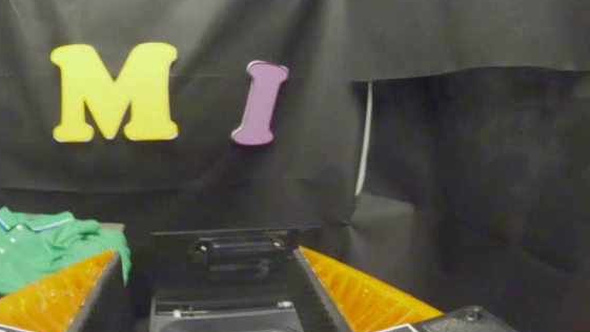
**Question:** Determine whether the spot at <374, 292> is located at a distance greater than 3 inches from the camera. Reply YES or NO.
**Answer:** YES

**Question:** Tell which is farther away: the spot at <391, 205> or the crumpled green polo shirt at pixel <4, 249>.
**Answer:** spot at <391, 205>

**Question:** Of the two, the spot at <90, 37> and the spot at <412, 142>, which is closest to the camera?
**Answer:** spot at <90, 37>

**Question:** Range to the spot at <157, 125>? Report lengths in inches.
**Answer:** 34

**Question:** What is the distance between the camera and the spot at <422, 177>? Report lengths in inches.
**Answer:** 36

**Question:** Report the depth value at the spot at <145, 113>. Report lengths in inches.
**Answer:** 33

